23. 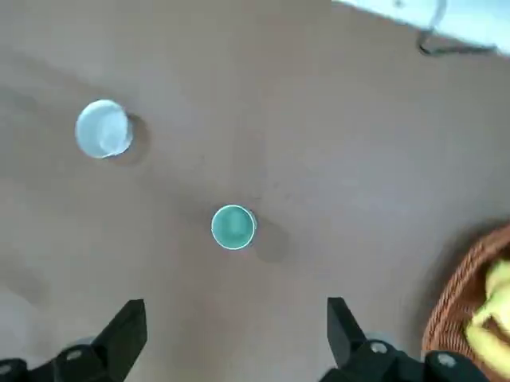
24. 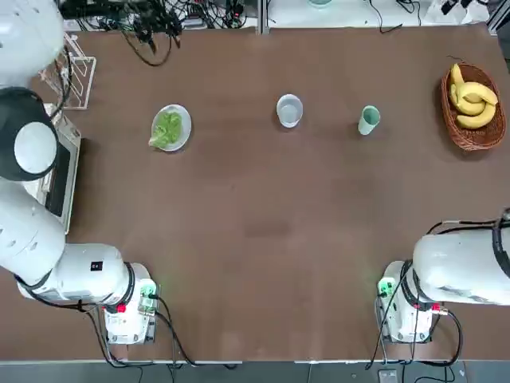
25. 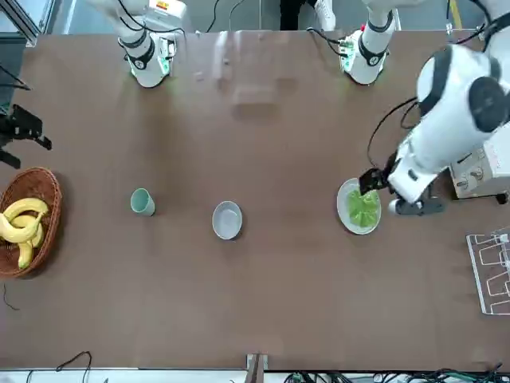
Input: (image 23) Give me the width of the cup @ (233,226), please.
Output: 8.3 centimeters
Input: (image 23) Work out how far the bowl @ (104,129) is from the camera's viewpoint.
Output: 66.9 centimeters
